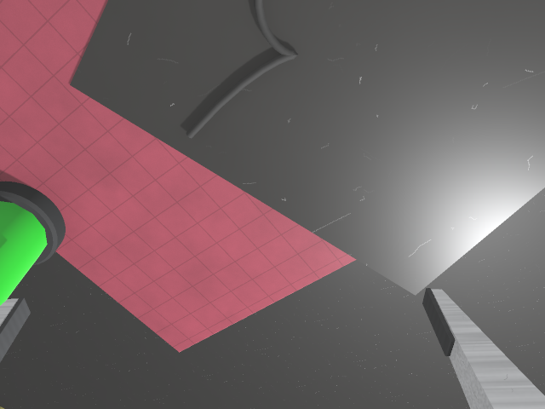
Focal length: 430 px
What's the range from the camera to pixel (x=180, y=210)? Answer: roughly 42.7 cm
What's the distance to pixel (x=254, y=232) from the camera position? Answer: roughly 44.0 cm
Length of the straight line joining pixel (x=368, y=394) and pixel (x=59, y=139)? Answer: roughly 164.9 cm
At what distance from the camera does pixel (x=368, y=394) appear? Answer: roughly 170.3 cm
Pick the nearer of pixel (x=524, y=97) and pixel (x=318, y=312). Answer: pixel (x=524, y=97)
What's the camera's distance to pixel (x=59, y=139)? Answer: roughly 39.0 cm
i need the depth for pixel (x=140, y=302) Answer: roughly 49.3 cm
Distance of pixel (x=318, y=312) relative to pixel (x=140, y=302)? Answer: roughly 105.9 cm
